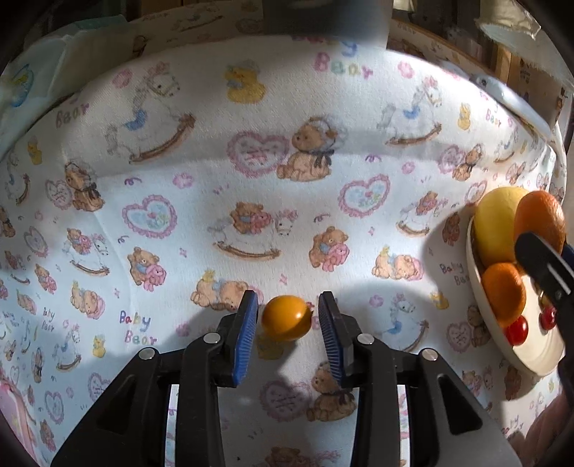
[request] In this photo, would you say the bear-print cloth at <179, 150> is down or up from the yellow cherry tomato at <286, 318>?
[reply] up
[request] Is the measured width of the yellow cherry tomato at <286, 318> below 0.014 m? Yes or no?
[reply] no
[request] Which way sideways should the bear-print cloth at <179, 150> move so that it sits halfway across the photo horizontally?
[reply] right
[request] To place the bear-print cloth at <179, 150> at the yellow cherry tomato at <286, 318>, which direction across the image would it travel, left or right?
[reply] right
